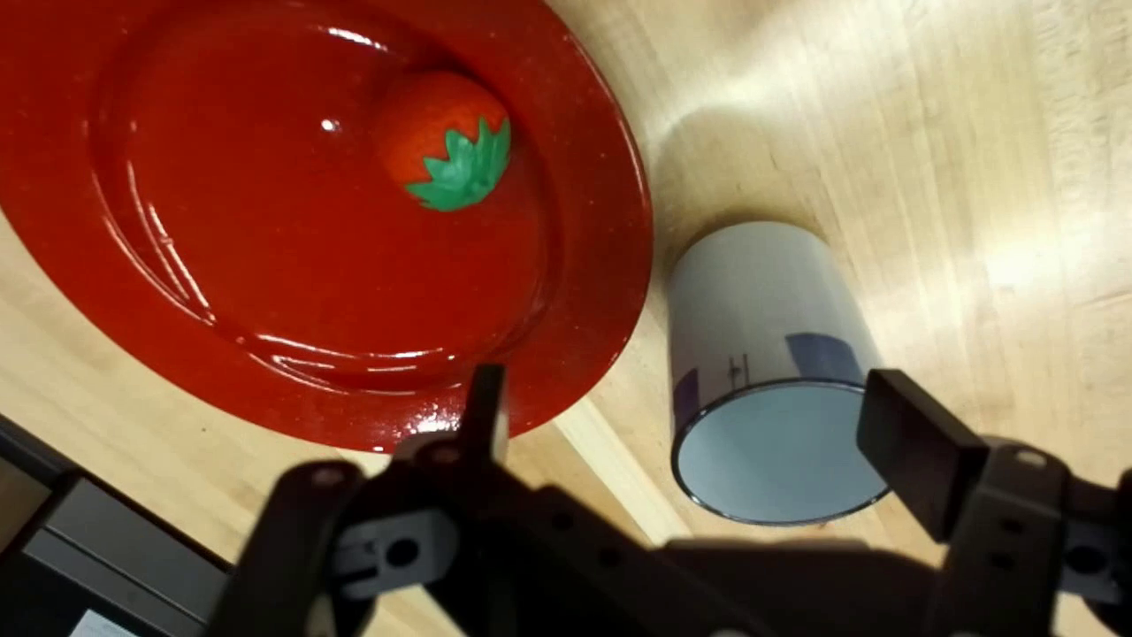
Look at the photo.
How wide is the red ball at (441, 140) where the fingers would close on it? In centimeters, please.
roughly 4.4 centimeters

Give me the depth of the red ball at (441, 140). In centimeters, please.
That's 20.4 centimeters.

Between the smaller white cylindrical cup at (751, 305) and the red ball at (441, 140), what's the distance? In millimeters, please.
Estimated: 112 millimeters.

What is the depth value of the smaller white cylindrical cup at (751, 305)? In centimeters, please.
Around 21.0 centimeters.

